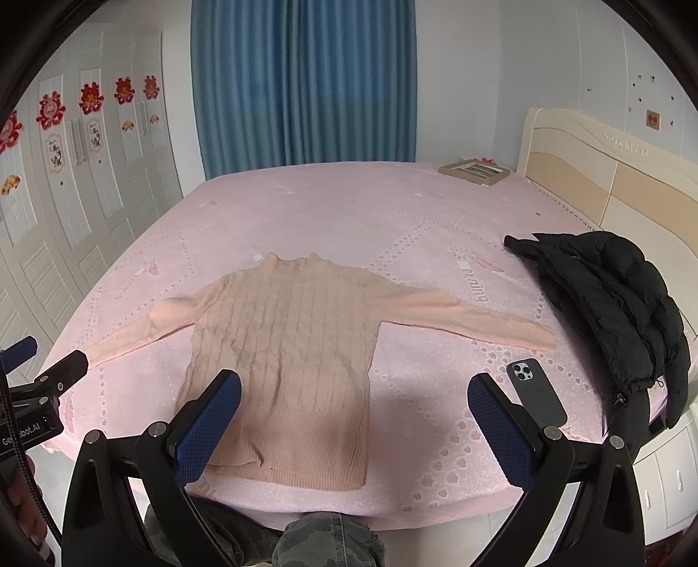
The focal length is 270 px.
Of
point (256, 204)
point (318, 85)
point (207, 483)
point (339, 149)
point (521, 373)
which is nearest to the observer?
point (207, 483)

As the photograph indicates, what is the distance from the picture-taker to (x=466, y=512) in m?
0.258

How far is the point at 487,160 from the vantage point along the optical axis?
176.6 cm

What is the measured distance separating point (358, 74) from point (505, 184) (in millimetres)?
1386

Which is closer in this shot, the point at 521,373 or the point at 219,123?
the point at 521,373

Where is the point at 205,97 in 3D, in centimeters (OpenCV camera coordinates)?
(-124.1, -168.9, 153.2)

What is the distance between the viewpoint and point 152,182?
1661 millimetres

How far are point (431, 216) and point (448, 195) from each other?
0.290 meters

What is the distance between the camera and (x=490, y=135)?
6.031ft

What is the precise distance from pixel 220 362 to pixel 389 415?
291 millimetres

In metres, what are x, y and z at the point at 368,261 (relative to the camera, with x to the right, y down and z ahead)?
(0.039, -0.091, 0.665)

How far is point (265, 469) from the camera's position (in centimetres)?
28.9

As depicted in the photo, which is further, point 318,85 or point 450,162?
point 450,162

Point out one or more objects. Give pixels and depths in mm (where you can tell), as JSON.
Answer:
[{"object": "phone", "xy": [536, 392], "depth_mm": 351}, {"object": "pink sweater", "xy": [284, 349], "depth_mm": 447}, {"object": "black jacket", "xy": [619, 305]}]

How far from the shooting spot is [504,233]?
31.17 inches

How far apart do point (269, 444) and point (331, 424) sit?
9.1 centimetres

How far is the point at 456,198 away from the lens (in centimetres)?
103.1

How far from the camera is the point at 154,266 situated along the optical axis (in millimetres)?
698
